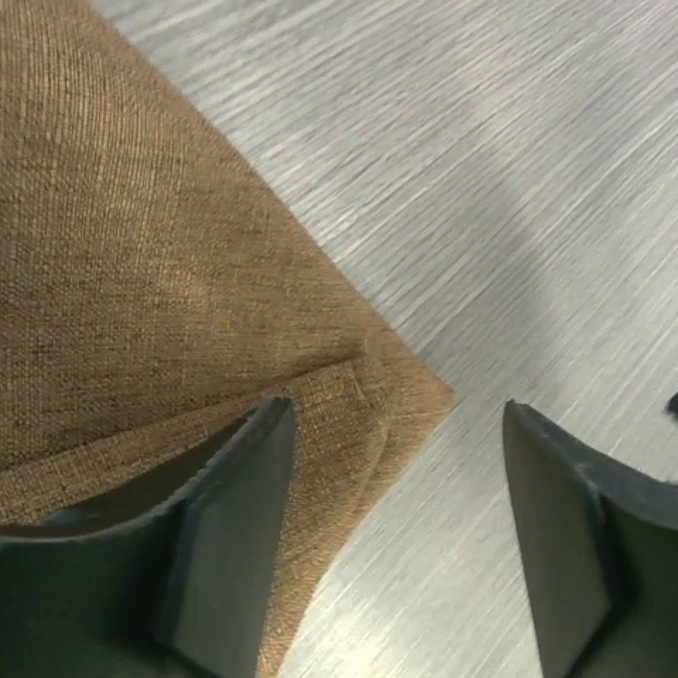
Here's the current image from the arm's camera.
(1) how far till the fingertips are even with the fabric @ (x=127, y=254)
Solution: 0.5 in from the fingertips.
(2) How far apart sideways are the gripper tips and the fabric @ (x=127, y=254), and in what direction?
Solution: For the fabric @ (x=127, y=254): 2.3 in left.
